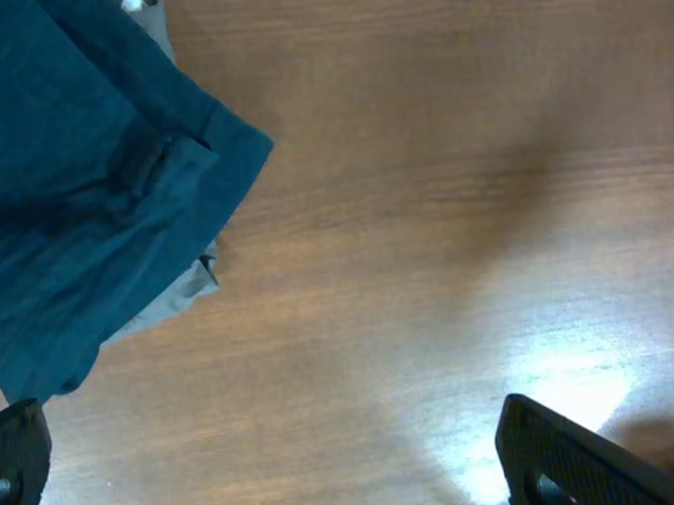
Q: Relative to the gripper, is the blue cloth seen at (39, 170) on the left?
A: yes
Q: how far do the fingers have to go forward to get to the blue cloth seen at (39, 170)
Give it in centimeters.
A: ~22.6 centimeters
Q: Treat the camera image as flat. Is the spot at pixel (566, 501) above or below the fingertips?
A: below
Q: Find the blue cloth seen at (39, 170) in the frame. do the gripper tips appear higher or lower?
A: lower
